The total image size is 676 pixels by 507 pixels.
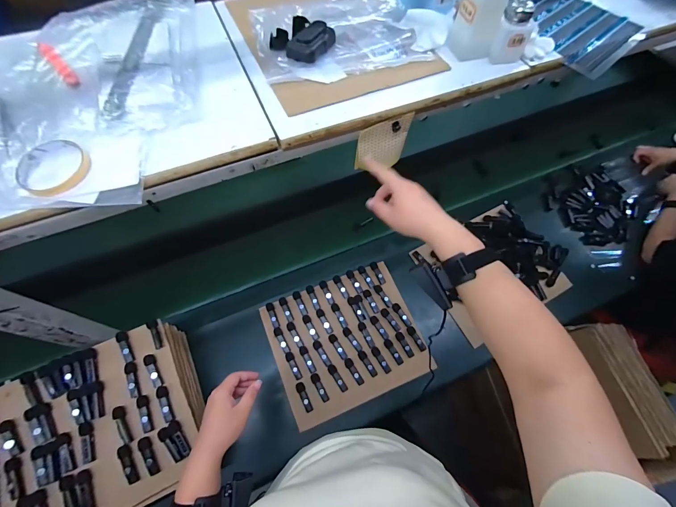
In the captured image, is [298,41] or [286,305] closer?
[298,41]

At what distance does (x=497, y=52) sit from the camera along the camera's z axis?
0.530 metres

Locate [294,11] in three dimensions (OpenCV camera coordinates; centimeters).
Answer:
(-7.8, -43.6, 56.0)

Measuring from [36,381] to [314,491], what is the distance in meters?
0.605

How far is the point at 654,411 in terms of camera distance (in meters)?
0.764

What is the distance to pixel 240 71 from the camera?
1.671 ft

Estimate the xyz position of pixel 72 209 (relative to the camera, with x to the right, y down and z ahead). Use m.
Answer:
(-0.341, -0.056, 0.400)

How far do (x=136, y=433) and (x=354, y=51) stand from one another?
2.553ft

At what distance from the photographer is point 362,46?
0.542 m

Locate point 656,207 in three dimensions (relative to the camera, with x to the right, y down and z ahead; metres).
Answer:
(1.015, -0.146, 0.994)

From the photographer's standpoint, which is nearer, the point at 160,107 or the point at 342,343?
the point at 160,107

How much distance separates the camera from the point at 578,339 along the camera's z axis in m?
0.889

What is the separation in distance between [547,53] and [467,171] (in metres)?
0.486

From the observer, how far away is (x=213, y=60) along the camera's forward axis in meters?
0.512

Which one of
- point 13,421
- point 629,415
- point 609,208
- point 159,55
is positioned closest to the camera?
point 159,55

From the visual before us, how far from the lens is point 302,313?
2.572ft

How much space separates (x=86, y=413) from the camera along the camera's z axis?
22.34 inches

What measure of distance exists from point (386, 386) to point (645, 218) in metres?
1.017

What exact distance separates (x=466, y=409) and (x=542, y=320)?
3.882ft

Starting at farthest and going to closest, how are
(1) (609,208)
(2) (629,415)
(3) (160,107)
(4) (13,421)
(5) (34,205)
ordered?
(1) (609,208), (2) (629,415), (4) (13,421), (3) (160,107), (5) (34,205)

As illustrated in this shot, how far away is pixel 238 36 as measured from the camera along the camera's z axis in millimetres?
551

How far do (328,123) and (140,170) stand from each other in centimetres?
26.5
